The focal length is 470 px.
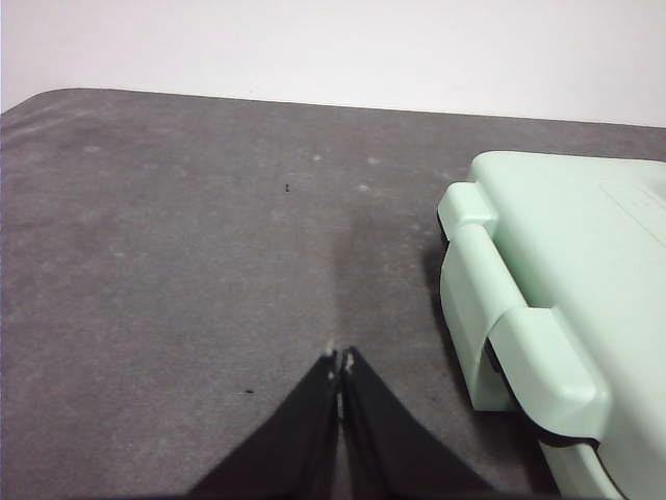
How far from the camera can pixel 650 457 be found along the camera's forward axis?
15.1 cm

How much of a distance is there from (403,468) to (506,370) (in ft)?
0.465

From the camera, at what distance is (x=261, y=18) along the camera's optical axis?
616mm

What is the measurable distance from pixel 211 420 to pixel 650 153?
637 millimetres

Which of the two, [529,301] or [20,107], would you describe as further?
[20,107]

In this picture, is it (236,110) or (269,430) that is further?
(236,110)

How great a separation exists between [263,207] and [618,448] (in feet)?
1.054

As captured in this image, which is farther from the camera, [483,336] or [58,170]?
[58,170]

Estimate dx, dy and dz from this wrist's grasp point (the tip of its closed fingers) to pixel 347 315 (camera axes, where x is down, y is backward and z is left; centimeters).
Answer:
(1.3, -18.6, -0.3)

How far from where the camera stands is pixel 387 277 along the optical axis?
1.139 feet

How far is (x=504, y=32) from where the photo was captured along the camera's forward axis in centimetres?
64.5

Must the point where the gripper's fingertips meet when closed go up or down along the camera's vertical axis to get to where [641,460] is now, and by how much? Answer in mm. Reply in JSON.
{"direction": "down", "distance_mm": 39}

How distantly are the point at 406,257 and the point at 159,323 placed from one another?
185 mm

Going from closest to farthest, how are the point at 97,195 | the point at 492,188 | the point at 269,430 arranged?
1. the point at 269,430
2. the point at 492,188
3. the point at 97,195

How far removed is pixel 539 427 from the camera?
0.587 ft

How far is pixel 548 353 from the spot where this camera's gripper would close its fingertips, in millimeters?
101

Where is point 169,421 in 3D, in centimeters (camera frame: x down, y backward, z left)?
(8.4, -23.4, 8.5)

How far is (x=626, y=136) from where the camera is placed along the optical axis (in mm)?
668

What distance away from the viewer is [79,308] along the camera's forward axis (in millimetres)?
293

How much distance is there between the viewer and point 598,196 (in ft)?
0.933

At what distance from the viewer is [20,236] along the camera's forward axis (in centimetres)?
35.0

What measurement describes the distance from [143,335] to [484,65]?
23.22 inches

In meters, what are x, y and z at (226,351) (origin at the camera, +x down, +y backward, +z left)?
(0.059, -0.274, 0.066)

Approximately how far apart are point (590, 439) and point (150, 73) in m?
0.661

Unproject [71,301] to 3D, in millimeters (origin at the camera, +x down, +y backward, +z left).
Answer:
(32, -298, 169)

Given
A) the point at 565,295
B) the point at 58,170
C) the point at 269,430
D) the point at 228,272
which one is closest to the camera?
the point at 269,430

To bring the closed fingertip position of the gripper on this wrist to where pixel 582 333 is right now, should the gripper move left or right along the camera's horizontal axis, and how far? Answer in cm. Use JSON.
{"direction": "right", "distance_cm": 9.5}
